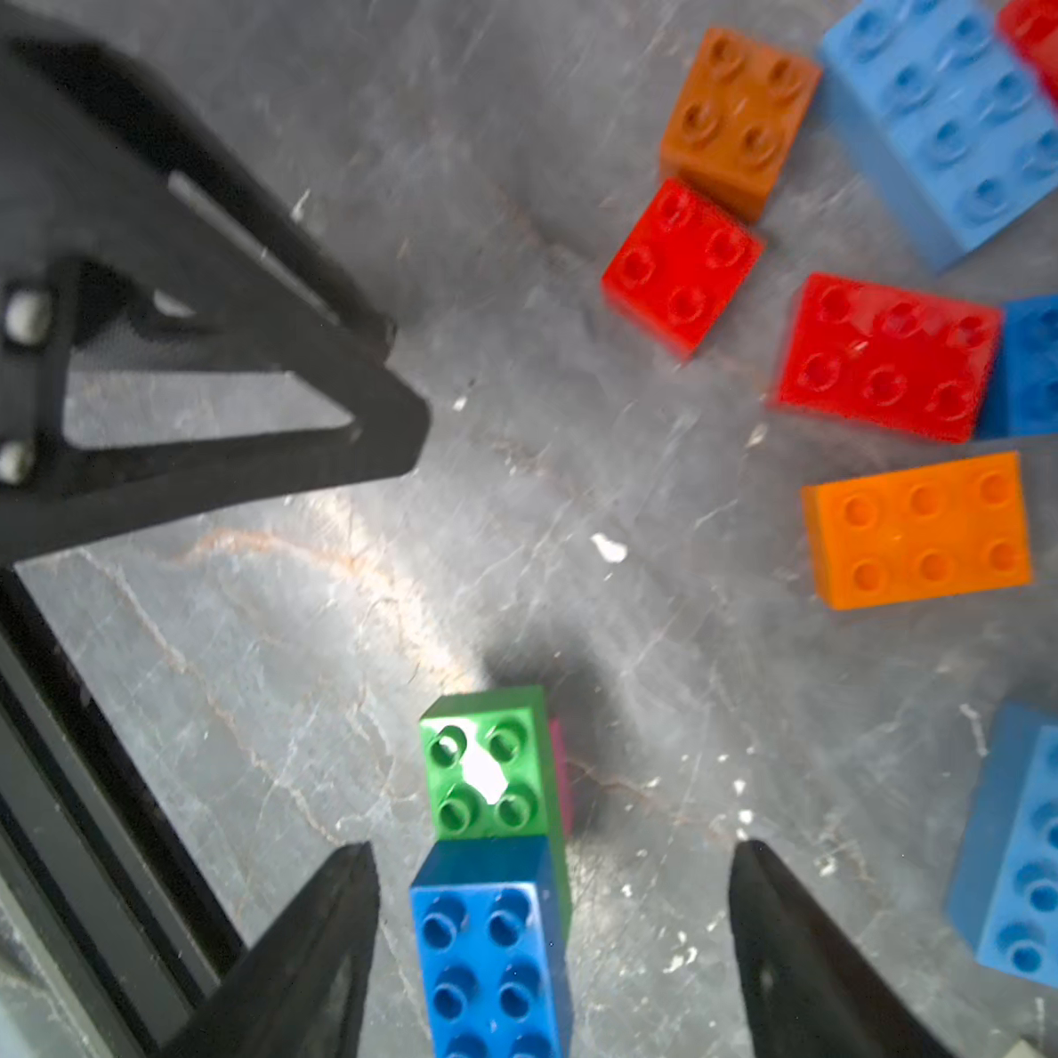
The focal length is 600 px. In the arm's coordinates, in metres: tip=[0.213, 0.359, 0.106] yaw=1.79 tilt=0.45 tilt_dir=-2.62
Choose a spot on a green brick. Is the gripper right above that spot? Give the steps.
Green brick: at (480, 731)
Where the gripper would land: (598, 690)
Offset right in the image ~ -0.027 m
Offset up in the image ~ 0.001 m
Image right, in the arm's axes = (cos(yaw), sin(yaw)) = (cos(1.79), sin(1.79)) = (-0.217, 0.976)
Image up, in the arm's axes = (-sin(yaw), cos(yaw)) = (-0.976, -0.217)
Move = offset right * image right + offset up * image up = -0.027 * (-0.217, 0.976) + 0.001 * (-0.976, -0.217) = (0.005, -0.027) m
Goal = tip + move = (0.213, 0.359) + (0.005, -0.027) = (0.218, 0.332) m
Length of the move = sqrt(0.005**2 + (-0.027)**2) = 0.027 m
Lined up (within 0.02 m)? 0.027 >= 0.02, so no
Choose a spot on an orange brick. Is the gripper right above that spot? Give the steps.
Orange brick: at (914, 536)
Where the gripper would land: (598, 690)
Offset right in the image ~ 0.083 m
Offset up in the image ~ 0.048 m
Image right, in the arm's axes = (cos(yaw), sin(yaw)) = (cos(1.79), sin(1.79)) = (-0.217, 0.976)
Image up, in the arm's axes = (-sin(yaw), cos(yaw)) = (-0.976, -0.217)
Move = offset right * image right + offset up * image up = 0.083 * (-0.217, 0.976) + 0.048 * (-0.976, -0.217) = (-0.065, 0.071) m
Goal = tip + move = (0.213, 0.359) + (-0.065, 0.071) = (0.148, 0.430) m
Length of the move = sqrt((-0.065)**2 + 0.071**2) = 0.096 m
Lined up (within 0.02 m)? 0.096 >= 0.02, so no
